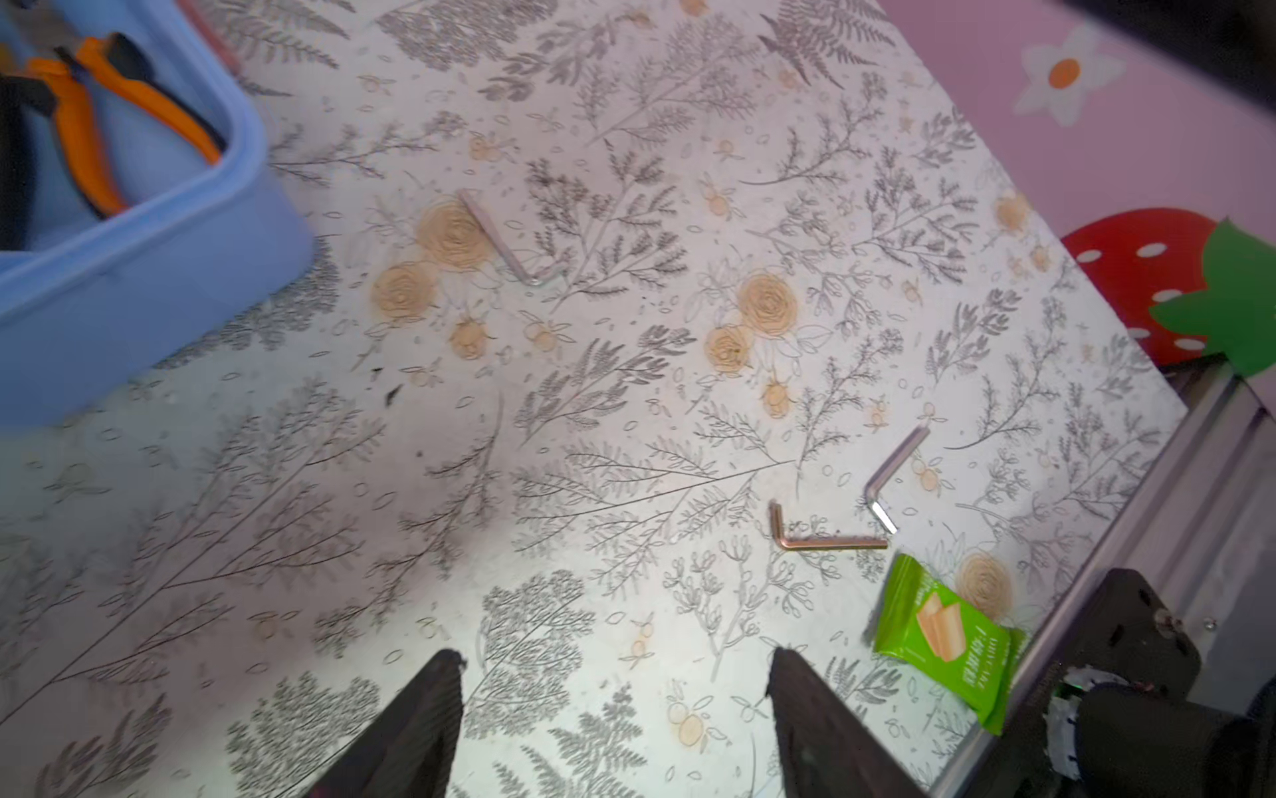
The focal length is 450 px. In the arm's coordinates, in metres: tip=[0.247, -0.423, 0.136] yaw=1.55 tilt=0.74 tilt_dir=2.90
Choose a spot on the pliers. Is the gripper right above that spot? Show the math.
Pliers: pixel (108, 59)
Going straight down, the gripper lands at: (562, 601)
Offset right in the picture ≈ -0.207 m
Offset up in the picture ≈ 0.218 m
Picture right, in the arm's axes = (cos(yaw), sin(yaw)) = (cos(1.55), sin(1.55)) = (0.021, 1.000)
Picture up, in the arm's axes = (-sin(yaw), cos(yaw)) = (-1.000, 0.021)
Move = offset right × picture right + offset up × picture up = -0.207 × (0.021, 1.000) + 0.218 × (-1.000, 0.021) = (-0.222, -0.202) m
Target = tip + move = (0.247, -0.423) + (-0.222, -0.202) = (0.025, -0.625) m
Length of the move = √((-0.222)² + (-0.202)²) = 0.300 m
Lined up (within 0.02 m)? 0.300 ≥ 0.02, so no
